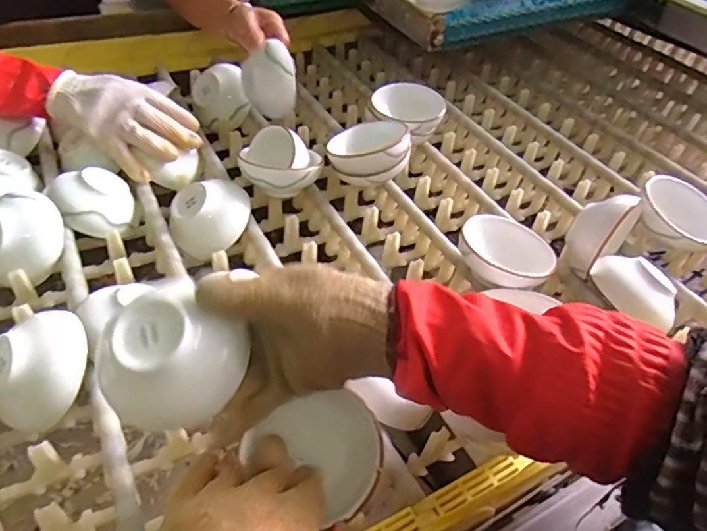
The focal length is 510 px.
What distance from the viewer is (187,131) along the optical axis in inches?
27.21

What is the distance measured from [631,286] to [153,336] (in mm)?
479

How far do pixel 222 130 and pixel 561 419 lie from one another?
2.256 feet

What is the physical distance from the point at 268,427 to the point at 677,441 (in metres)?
0.285

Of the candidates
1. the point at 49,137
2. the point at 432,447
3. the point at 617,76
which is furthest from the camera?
the point at 617,76

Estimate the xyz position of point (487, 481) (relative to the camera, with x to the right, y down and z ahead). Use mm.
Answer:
(111, 178, 424)

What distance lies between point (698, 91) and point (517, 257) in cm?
62.6

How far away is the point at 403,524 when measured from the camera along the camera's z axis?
1.300ft

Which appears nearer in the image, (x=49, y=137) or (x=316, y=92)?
(x=49, y=137)

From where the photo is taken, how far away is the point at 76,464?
1.499 feet

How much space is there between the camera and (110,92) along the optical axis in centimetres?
65.8

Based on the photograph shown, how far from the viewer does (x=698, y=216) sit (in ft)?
2.184

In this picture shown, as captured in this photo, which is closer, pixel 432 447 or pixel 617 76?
pixel 432 447

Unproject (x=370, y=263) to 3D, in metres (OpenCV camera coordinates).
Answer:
(0.021, -0.002, 0.606)

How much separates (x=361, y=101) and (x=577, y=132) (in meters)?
0.376

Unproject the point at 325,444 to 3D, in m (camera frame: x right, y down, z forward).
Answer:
(-0.023, 0.146, 0.419)

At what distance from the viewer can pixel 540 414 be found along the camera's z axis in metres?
0.315

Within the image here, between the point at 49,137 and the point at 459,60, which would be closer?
the point at 49,137

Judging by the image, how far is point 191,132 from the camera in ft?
2.280

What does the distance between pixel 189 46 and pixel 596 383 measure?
34.46 inches

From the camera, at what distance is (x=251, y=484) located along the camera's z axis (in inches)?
13.42

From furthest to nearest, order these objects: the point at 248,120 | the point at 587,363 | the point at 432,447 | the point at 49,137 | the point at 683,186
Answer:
1. the point at 248,120
2. the point at 49,137
3. the point at 683,186
4. the point at 432,447
5. the point at 587,363

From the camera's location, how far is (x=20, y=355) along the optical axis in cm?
43.4
